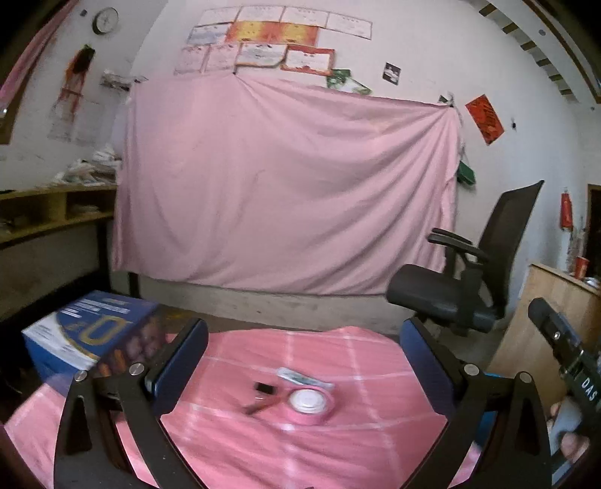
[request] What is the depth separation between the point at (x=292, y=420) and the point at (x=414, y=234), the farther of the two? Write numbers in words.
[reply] Thirty-five inches
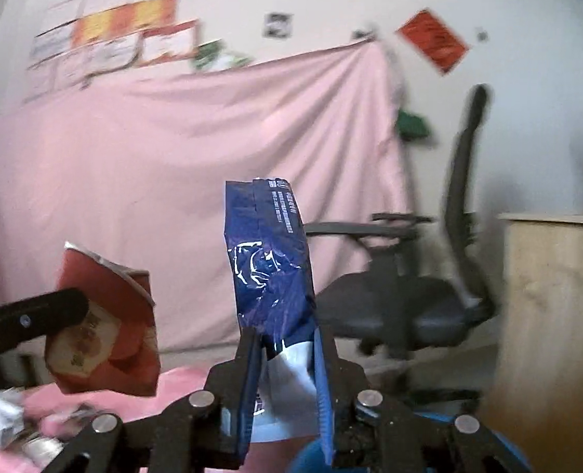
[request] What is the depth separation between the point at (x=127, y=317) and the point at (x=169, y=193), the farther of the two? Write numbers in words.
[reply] Thirty-eight inches
